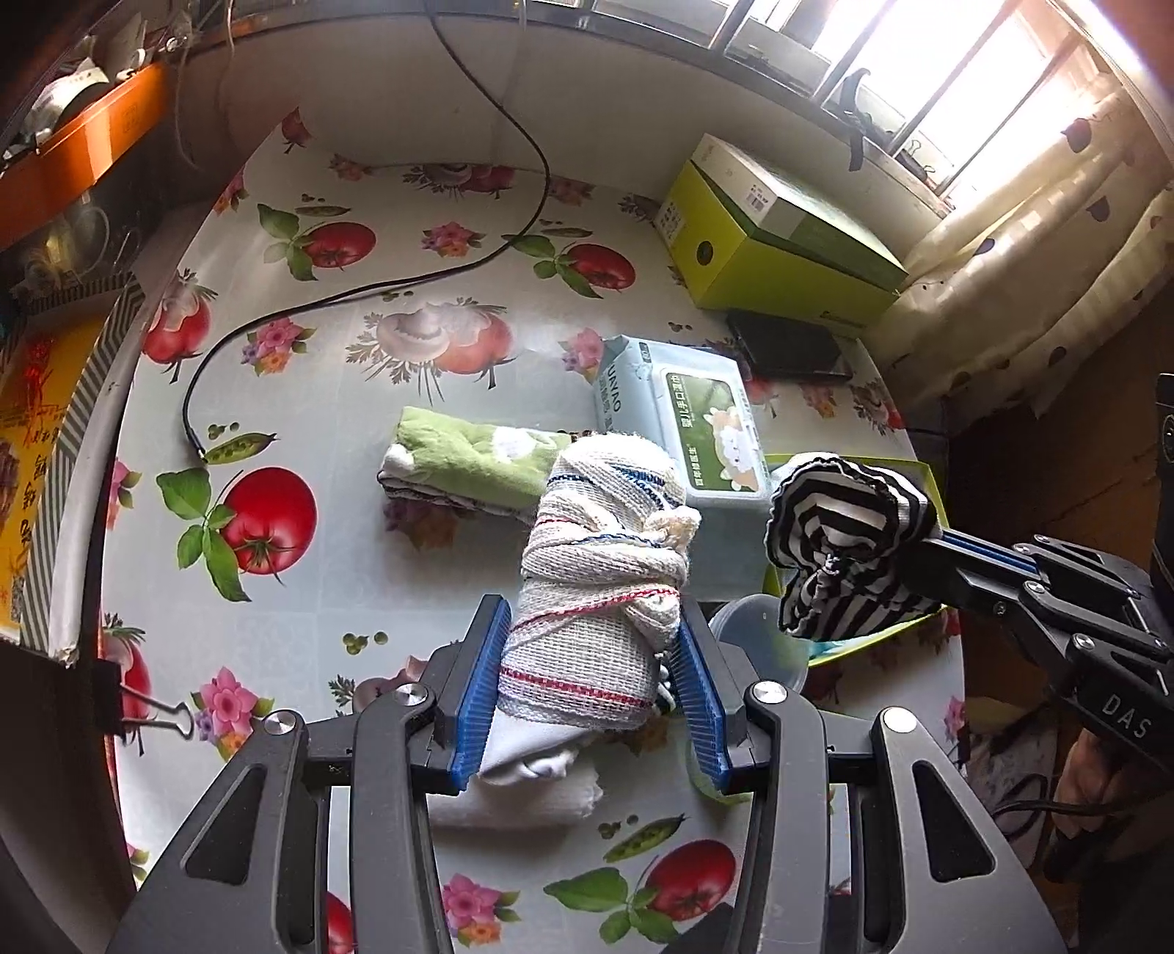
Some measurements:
In the wrist camera's frame, what's the left/right, up/down and forward/back translation from the white woven cloth at (605, 561) to the green towel at (495, 465)?
Options: right 5.2 cm; down 3.0 cm; forward 13.6 cm | left 5.2 cm; down 3.0 cm; forward 13.6 cm | right 5.2 cm; up 3.0 cm; forward 13.6 cm | left 5.2 cm; up 3.0 cm; forward 13.6 cm
left 5.2 cm; up 3.0 cm; forward 13.6 cm
Do you think the white woven cloth at (605, 561) is too wide for the gripper fingers if they open to 2 cm?
Options: Yes | No
Yes
